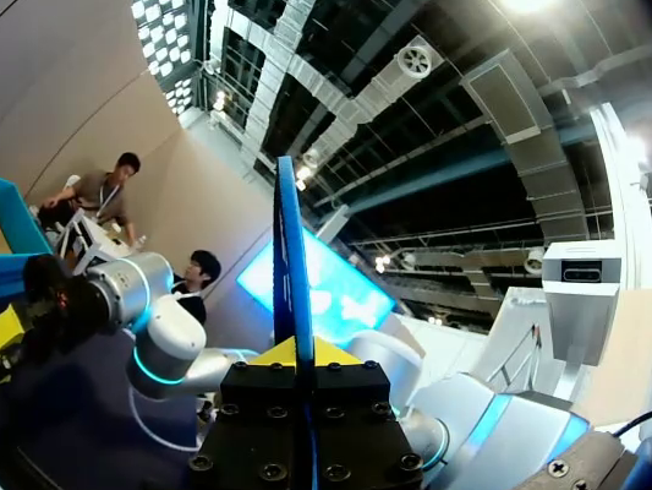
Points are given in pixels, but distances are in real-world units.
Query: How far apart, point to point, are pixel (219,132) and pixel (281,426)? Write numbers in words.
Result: eight hundred seventy-two centimetres
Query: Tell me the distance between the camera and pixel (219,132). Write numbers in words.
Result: seven hundred twenty-four centimetres
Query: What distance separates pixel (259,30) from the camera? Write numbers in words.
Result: three hundred seventy-eight centimetres
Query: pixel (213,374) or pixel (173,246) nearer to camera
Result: pixel (213,374)
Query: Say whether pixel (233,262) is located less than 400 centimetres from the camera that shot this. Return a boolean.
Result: true
